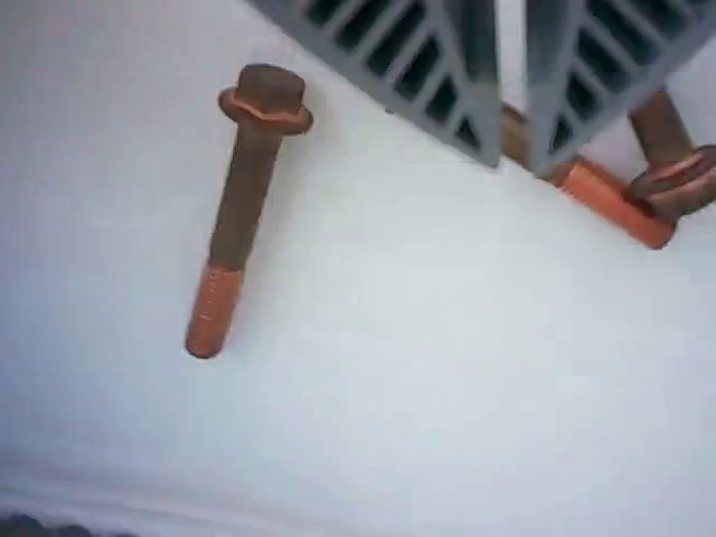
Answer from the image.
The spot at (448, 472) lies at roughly 22 cm from the camera.
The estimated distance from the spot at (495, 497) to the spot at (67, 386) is 19 cm.
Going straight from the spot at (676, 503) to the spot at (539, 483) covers 6 cm.
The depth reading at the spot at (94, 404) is 22 cm.
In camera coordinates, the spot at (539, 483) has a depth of 22 cm.
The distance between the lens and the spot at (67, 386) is 23 cm.
